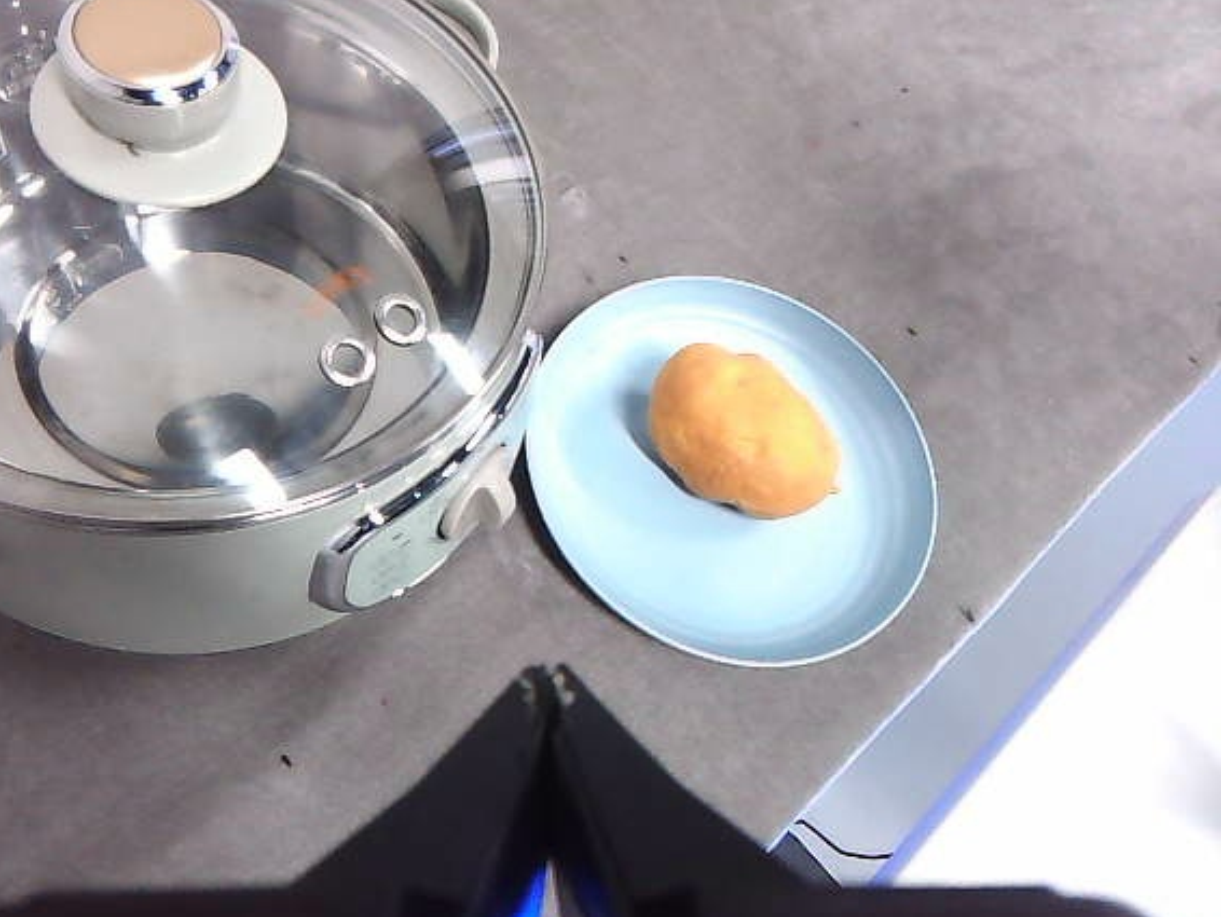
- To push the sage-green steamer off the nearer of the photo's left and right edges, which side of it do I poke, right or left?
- Right.
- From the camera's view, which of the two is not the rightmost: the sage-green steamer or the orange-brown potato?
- The sage-green steamer.
